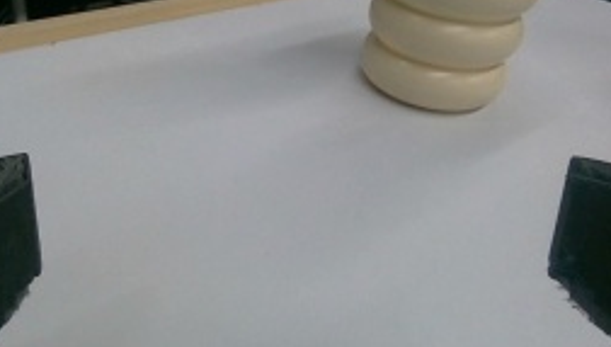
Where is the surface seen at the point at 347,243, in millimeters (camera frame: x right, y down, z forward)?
(20, 34, 261)

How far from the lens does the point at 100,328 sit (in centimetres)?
20.2

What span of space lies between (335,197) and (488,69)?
0.497 feet

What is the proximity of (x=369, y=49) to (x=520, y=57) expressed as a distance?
0.565 ft

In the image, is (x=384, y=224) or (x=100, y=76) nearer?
(x=384, y=224)

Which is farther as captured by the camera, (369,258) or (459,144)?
(459,144)

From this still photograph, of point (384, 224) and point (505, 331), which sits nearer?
point (505, 331)

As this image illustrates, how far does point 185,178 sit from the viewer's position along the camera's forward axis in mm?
279

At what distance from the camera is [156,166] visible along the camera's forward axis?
0.283 metres

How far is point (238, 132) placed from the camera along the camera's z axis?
320 mm

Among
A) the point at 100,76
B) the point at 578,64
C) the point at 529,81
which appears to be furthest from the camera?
the point at 578,64

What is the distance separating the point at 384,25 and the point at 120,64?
0.613 ft

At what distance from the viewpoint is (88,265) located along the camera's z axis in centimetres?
22.4

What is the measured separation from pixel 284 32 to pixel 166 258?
268 millimetres

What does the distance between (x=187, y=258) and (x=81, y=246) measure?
4.9 centimetres

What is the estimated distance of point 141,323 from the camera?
8.16 inches

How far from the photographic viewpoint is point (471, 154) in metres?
0.339

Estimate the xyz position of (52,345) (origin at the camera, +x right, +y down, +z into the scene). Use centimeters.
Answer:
(-9.6, 6.5, 19.3)

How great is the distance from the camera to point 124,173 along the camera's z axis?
274 mm

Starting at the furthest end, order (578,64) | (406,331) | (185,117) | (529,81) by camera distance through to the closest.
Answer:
(578,64), (529,81), (185,117), (406,331)

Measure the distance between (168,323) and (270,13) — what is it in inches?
13.25

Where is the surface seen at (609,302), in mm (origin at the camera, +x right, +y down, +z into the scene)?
(45, 19, 85)

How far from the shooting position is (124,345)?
0.652 ft
